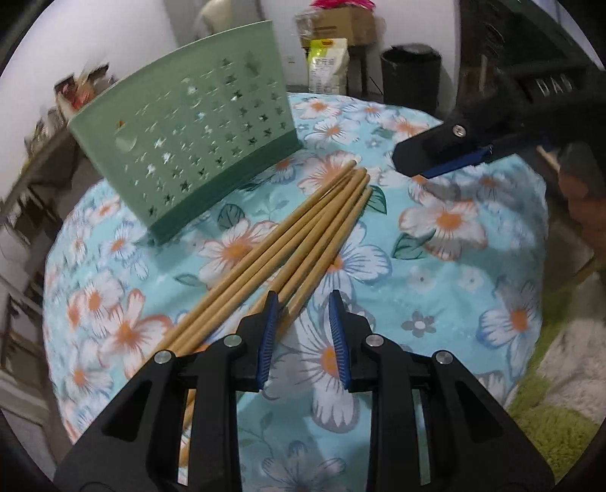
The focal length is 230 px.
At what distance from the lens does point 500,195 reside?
146 mm

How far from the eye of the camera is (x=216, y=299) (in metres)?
0.133

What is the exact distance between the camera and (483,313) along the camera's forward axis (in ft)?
0.320

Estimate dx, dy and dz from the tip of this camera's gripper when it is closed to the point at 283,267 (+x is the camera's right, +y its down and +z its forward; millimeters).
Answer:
(-12, -19, 9)

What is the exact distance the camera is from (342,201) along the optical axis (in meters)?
0.165

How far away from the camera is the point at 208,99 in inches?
5.92

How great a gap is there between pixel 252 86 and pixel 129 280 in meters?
0.193

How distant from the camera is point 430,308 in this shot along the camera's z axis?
4.31 inches

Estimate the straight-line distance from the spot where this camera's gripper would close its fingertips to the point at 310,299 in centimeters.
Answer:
0.7

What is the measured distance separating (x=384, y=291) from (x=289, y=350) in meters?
0.060

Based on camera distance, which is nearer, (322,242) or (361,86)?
(322,242)

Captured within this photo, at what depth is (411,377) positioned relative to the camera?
60 millimetres

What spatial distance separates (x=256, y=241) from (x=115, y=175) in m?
0.126

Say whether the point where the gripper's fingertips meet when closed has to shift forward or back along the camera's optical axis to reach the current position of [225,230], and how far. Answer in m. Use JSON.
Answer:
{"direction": "forward", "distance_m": 0.039}

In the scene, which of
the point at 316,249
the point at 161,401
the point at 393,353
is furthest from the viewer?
the point at 316,249

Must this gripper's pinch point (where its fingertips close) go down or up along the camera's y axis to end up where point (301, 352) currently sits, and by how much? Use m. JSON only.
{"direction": "down", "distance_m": 0.022}

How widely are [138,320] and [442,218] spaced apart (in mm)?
228

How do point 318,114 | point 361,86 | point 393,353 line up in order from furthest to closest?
1. point 361,86
2. point 318,114
3. point 393,353

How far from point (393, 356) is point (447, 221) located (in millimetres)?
116

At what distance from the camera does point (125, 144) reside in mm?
123

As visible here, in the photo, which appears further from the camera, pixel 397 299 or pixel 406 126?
pixel 406 126

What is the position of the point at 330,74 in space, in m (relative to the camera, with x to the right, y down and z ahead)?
(0.155, -0.999, 1.134)

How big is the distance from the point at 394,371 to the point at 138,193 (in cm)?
20.4

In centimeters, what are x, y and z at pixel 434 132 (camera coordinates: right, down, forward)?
(6.2, -5.1, 8.9)

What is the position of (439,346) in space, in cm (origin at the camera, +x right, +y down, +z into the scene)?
(6.9, 5.4, 9.5)

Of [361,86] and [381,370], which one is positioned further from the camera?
[361,86]

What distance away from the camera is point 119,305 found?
0.446 feet
